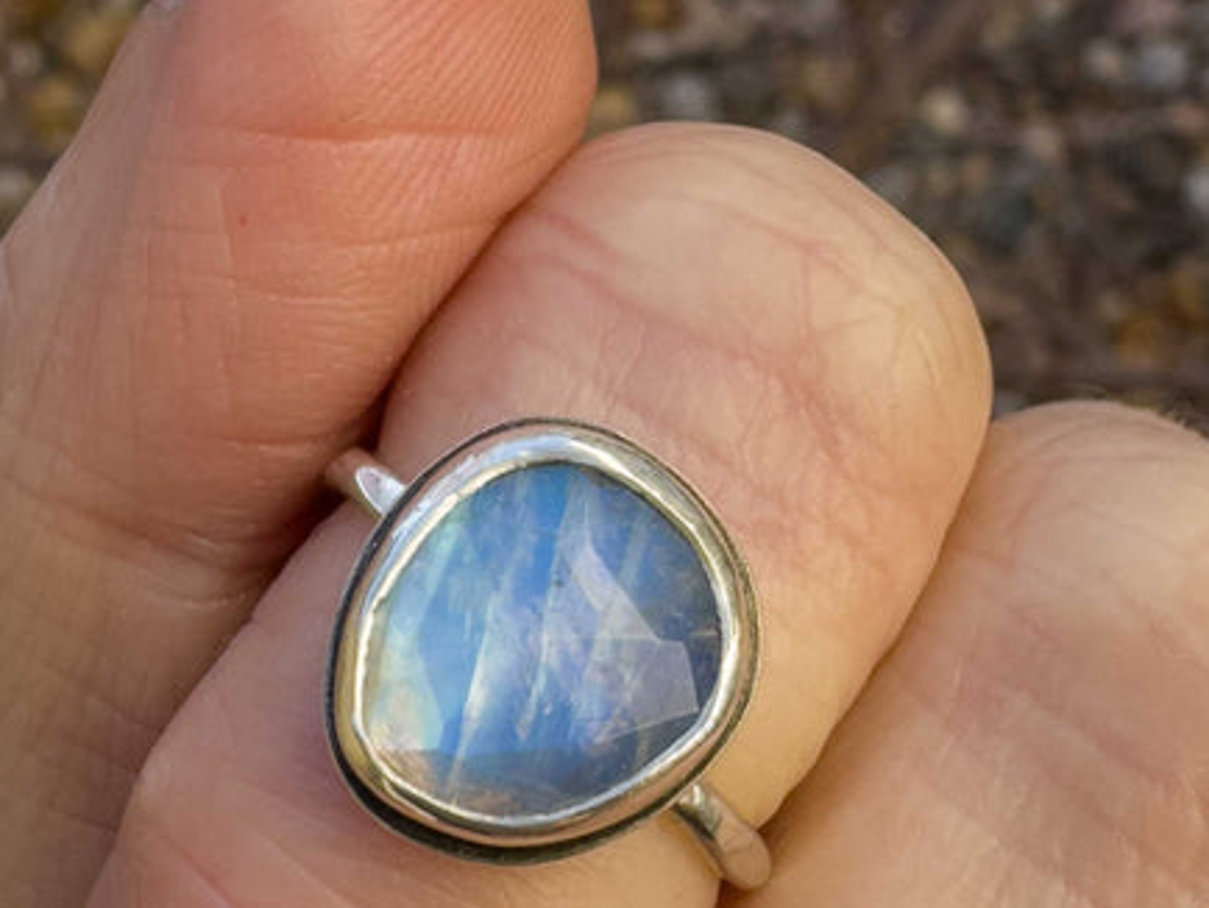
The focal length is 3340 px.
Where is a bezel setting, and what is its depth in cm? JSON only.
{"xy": [410, 544], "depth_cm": 11.7}
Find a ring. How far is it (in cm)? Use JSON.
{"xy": [544, 650], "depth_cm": 11.8}
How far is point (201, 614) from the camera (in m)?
0.132
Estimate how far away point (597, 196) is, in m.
0.128
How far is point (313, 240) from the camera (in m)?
0.125
